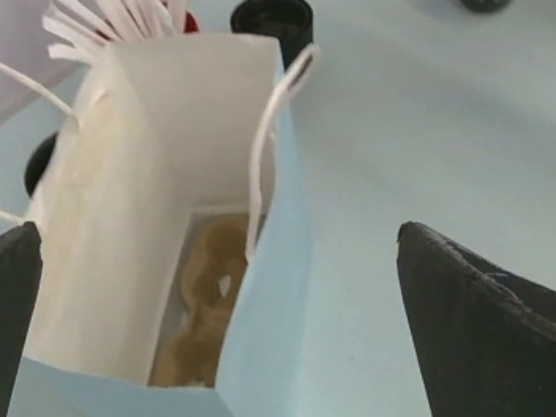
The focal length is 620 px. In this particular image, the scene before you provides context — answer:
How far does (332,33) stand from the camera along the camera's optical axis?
0.739 m

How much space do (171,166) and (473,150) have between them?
309 mm

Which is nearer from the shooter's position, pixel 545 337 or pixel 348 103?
pixel 545 337

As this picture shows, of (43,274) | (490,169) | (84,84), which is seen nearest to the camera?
(43,274)

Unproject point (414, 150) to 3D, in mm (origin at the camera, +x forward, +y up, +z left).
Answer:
(639, 60, -137)

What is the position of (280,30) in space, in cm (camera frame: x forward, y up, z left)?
(67.2, 19.6, -0.2)

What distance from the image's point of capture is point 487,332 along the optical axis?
0.105 meters

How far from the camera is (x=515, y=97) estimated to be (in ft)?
2.175

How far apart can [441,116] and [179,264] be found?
315 millimetres

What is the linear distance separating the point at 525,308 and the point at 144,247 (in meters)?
0.420

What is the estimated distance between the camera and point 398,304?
0.557 meters

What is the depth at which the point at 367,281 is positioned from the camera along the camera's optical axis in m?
0.570

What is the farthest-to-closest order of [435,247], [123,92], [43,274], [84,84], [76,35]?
1. [76,35]
2. [123,92]
3. [84,84]
4. [43,274]
5. [435,247]

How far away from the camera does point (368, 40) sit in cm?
72.8

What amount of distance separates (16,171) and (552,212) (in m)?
0.558

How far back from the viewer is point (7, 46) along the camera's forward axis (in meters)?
0.697

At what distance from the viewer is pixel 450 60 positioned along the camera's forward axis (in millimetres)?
698

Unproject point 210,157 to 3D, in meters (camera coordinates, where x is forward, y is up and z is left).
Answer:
(0.494, 0.042, 0.055)

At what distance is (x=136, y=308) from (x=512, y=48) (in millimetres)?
500

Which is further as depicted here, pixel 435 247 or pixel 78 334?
pixel 78 334

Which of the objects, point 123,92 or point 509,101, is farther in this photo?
point 509,101

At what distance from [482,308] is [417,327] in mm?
37

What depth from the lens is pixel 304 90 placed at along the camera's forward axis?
697 millimetres
